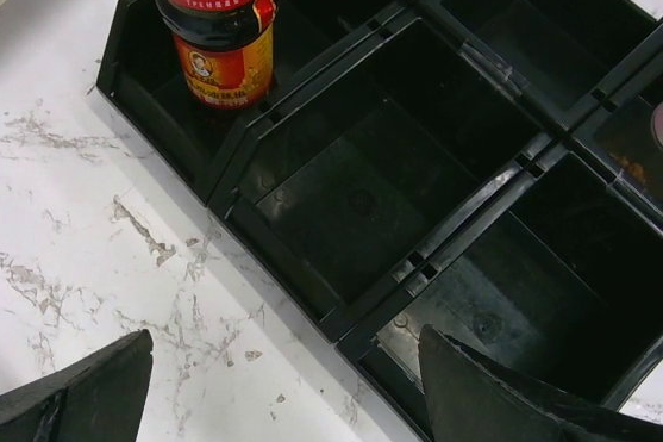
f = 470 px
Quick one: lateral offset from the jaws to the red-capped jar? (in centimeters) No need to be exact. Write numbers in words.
Left three centimetres.
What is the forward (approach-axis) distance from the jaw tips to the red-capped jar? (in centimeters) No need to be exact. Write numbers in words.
Seventeen centimetres.
